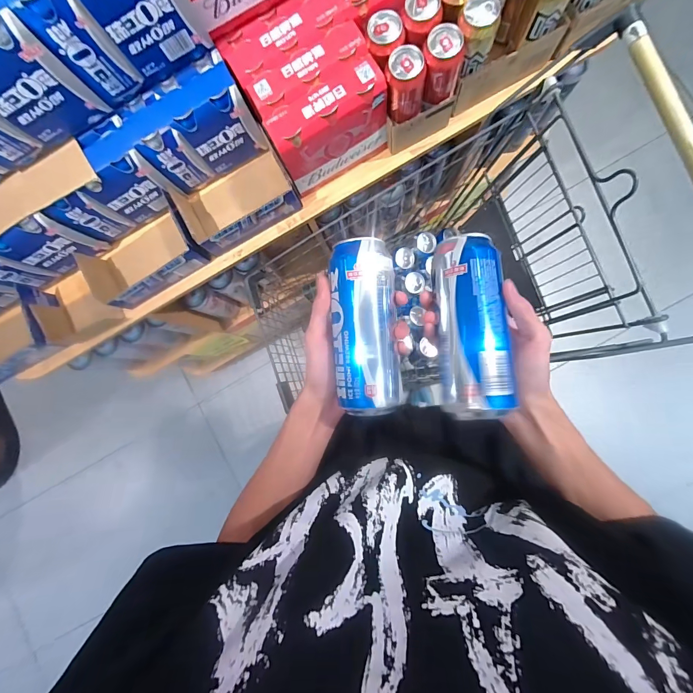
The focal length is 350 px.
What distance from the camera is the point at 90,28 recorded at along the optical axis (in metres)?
0.461

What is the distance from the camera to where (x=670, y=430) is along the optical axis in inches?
63.80

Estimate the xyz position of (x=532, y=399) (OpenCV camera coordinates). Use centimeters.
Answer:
(18.0, 5.2, 34.0)

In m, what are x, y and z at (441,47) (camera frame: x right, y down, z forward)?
(0.147, -0.460, 0.542)

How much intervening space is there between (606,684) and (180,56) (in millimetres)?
828

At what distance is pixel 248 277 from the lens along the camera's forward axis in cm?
82.5

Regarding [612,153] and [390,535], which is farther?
[612,153]

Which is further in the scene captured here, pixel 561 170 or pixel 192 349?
pixel 192 349

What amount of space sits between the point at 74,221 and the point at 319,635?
0.754 meters

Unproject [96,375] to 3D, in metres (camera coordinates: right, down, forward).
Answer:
(-0.972, 0.113, 1.367)

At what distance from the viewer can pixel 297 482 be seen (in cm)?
38.0

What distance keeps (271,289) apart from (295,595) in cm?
83.9

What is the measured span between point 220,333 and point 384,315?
889mm

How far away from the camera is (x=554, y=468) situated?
34.3cm

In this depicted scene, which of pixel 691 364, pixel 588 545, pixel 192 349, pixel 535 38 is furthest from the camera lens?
pixel 691 364

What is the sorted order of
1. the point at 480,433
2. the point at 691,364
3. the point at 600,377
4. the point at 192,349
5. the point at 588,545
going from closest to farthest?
the point at 588,545 → the point at 480,433 → the point at 192,349 → the point at 691,364 → the point at 600,377

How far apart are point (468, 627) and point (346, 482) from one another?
0.518ft

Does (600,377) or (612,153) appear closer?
(612,153)

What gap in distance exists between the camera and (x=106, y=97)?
1.799 feet

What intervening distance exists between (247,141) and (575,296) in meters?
0.691

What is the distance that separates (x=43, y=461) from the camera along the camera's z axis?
1546mm

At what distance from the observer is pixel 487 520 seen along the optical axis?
13.69 inches

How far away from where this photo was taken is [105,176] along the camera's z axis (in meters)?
0.592
